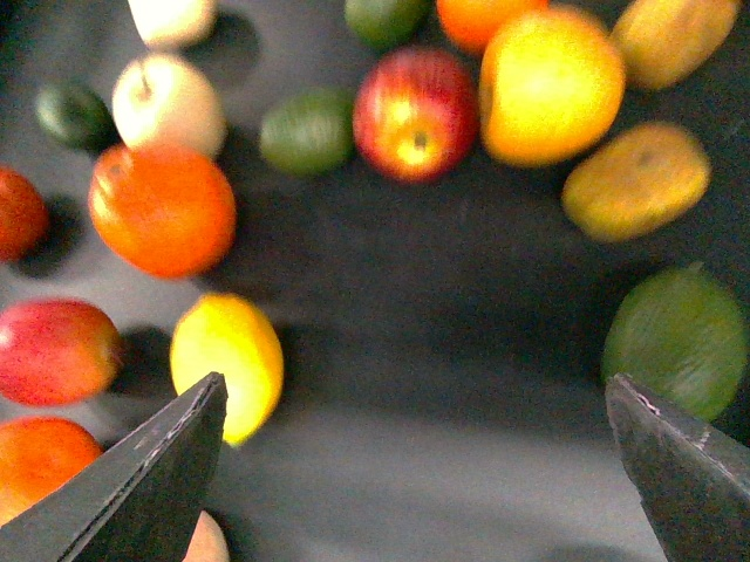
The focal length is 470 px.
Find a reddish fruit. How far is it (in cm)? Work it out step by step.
Pixel: (59, 342)
Edge pixels: (60, 299), (60, 404)
Size in the image = 404 - 299 = 105 px
True size ~ 7.0 cm
Distance = focal length * true size / size in the image = 470 * 7.0 / 105 = 31.3 cm
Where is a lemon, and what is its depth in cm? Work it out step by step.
Pixel: (225, 336)
Edge pixels: (183, 315), (275, 407)
Size in the image = sqrt((275 - 183)**2 + (407 - 315)**2) = 130 px
True size ~ 7.6 cm
Distance = focal length * true size / size in the image = 470 * 7.6 / 130 = 27.5 cm
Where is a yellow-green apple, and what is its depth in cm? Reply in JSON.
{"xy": [165, 100], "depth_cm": 33.4}
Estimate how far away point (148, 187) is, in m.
0.28
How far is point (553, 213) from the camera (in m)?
0.28
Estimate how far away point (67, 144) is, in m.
0.41
